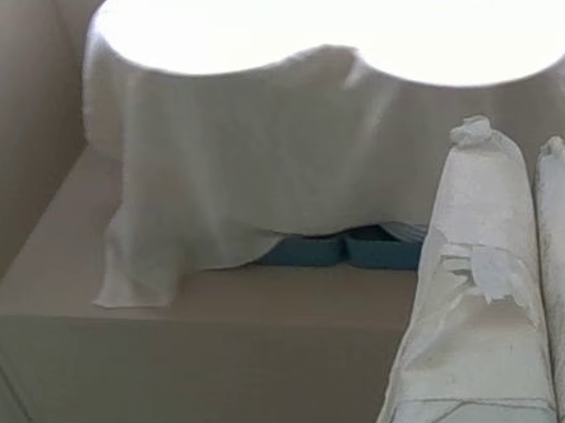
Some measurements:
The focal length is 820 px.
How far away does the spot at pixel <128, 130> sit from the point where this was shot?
893 mm
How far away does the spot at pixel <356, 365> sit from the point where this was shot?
927 mm
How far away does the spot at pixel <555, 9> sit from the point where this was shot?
828 mm
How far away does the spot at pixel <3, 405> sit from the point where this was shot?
1093 mm
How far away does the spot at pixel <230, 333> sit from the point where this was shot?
930 mm
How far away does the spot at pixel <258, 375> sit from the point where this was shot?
971 mm
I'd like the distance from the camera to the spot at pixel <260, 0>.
892 mm
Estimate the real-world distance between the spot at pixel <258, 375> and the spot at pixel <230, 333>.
74 mm
